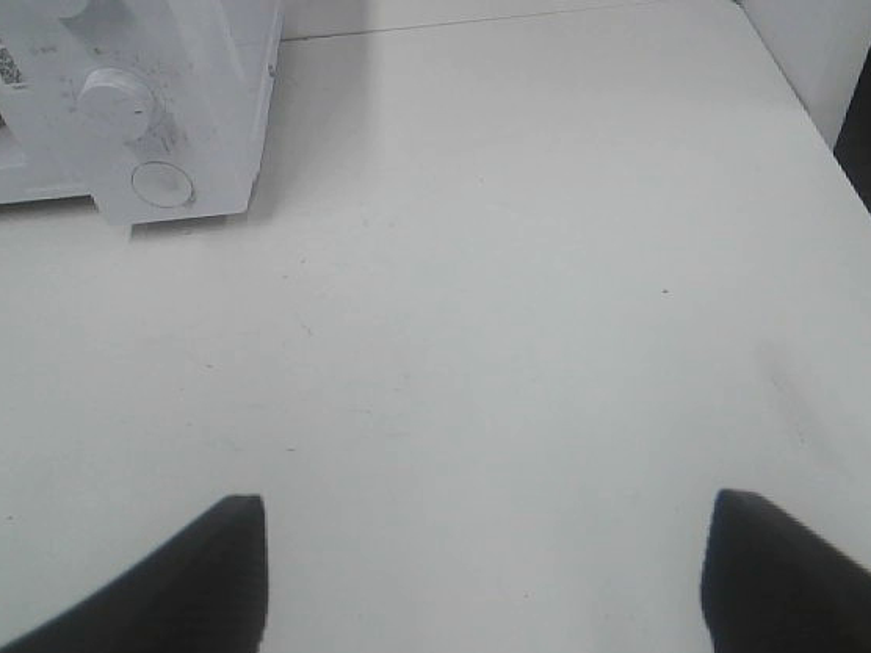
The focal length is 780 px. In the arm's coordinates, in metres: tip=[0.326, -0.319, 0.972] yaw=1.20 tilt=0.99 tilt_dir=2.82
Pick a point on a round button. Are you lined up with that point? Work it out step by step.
Round button: at (160, 183)
Going straight down, the gripper lands: below the picture
Gap right in the picture ≈ -0.210 m
Gap up in the picture ≈ 0.325 m
Picture right, in the arm's axes = (cos(yaw), sin(yaw)) = (cos(1.20), sin(1.20)) = (0.362, 0.932)
Picture up, in the arm's axes = (-sin(yaw), cos(yaw)) = (-0.932, 0.362)
Move = gap right × picture right + gap up × picture up = -0.210 × (0.362, 0.932) + 0.325 × (-0.932, 0.362) = (-0.379, -0.078) m
Goal = tip + move = (0.326, -0.319) + (-0.379, -0.078) = (-0.053, -0.397) m
Length of the move = √((-0.379)² + (-0.078)²) = 0.387 m
Lined up (within 0.02 m)? 0.387 ≥ 0.02, so no
